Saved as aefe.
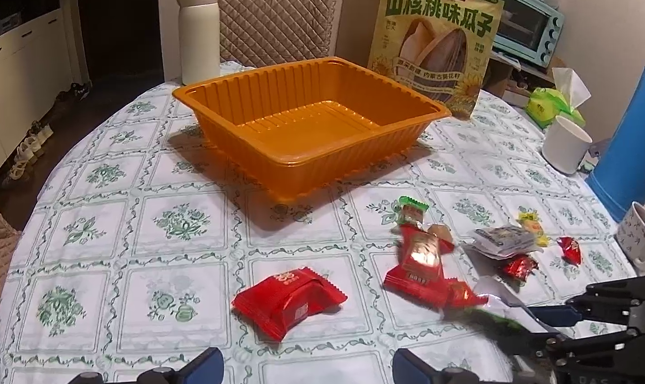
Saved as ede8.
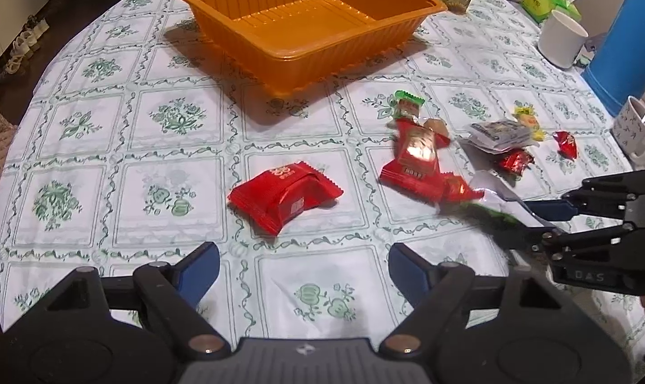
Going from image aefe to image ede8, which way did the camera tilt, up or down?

Down

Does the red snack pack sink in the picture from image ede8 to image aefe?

Yes

